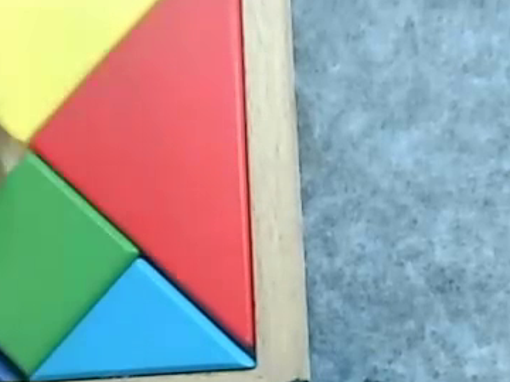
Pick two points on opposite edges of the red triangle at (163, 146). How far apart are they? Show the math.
True size ~ 4.7 cm
Edges: (36, 151), (245, 143)
Size in pixels = sqrt((245 - 36)**2 + (151 - 143)**2) = 209 px
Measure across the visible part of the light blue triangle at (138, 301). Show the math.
True size ~ 2.4 cm
Edges: (136, 259), (143, 372)
Size in pixels = sqrt((143 - 136)**2 + (372 - 259)**2) = 113 px
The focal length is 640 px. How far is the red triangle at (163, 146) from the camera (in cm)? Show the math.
Distance from the camera = focal length * true size / size in pixels = 640 * 4.7 / 209 = 14.4 cm
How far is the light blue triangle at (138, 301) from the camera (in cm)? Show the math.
Distance from the camera = focal length * true size / size in pixels = 640 * 2.4 / 113 = 13.6 cm
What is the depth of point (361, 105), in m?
0.148
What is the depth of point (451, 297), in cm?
14.0
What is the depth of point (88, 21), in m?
0.145
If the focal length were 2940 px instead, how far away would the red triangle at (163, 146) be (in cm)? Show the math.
Distance from the camera = focal length * true size / size in pixels = 2940 * 4.7 / 209 = 66.1 cm
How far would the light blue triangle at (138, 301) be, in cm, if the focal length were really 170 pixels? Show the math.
Distance from the camera = focal length * true size / size in pixels = 170 * 2.4 / 113 = 3.6 cm
